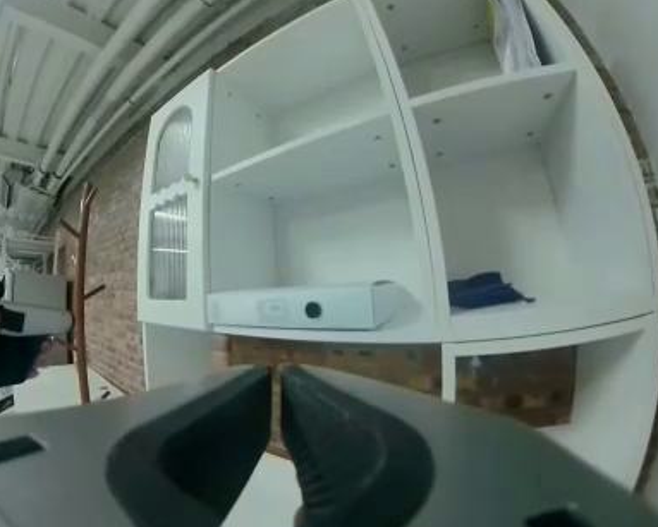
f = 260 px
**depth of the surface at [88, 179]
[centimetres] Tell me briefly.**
The camera is separated from the surface at [88, 179] by 177.2 centimetres.

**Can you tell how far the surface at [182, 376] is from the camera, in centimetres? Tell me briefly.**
The surface at [182, 376] lies at roughly 67.6 centimetres from the camera.

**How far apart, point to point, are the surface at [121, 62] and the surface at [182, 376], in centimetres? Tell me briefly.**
The surface at [121, 62] and the surface at [182, 376] are 181.8 centimetres apart.

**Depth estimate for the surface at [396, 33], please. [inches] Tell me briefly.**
The surface at [396, 33] lies at roughly 18.7 inches from the camera.

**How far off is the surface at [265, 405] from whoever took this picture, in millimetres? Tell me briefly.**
The surface at [265, 405] has a depth from the camera of 101 millimetres.

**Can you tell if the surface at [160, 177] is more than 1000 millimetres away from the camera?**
no

